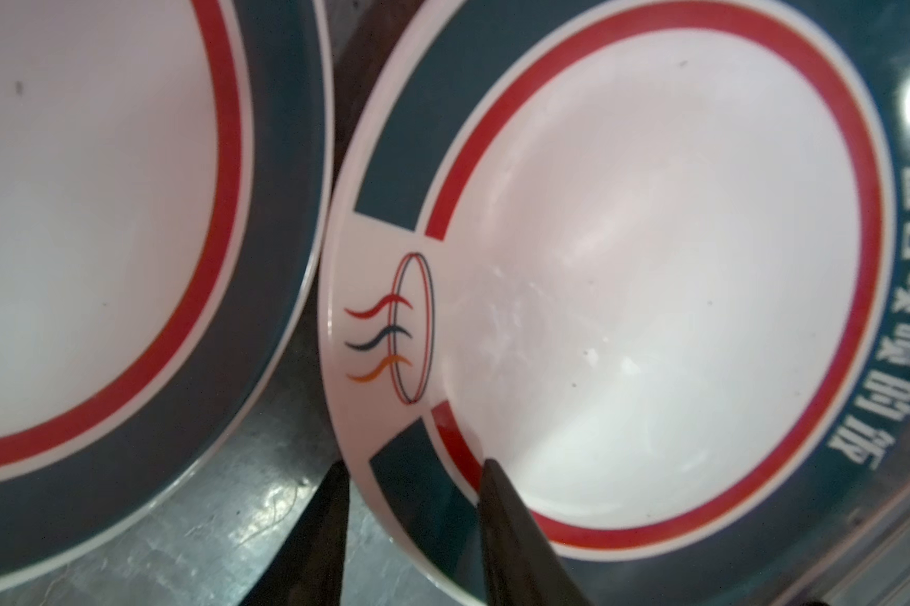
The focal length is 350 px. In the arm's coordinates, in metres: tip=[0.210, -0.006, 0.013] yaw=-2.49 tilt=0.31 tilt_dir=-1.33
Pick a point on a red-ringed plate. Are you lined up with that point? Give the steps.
Red-ringed plate: at (662, 283)
Where the gripper would land: (405, 484)
Error right in the image ≈ 0.076 m
Error up in the image ≈ 0.048 m
Image right, in the arm's axes = (cos(yaw), sin(yaw)) = (cos(-2.49), sin(-2.49)) = (-0.795, -0.606)
Image up, in the arm's axes = (-sin(yaw), cos(yaw)) = (0.606, -0.795)
Move = error right · image right + error up · image up = 0.076 · (-0.795, -0.606) + 0.048 · (0.606, -0.795) = (-0.031, -0.084) m
New position = tip + move = (0.210, -0.006) + (-0.031, -0.084) = (0.179, -0.090) m
Distance to move = √((-0.031)² + (-0.084)²) = 0.090 m
Lined up (within 0.02 m)? 0.090 ≥ 0.02, so no
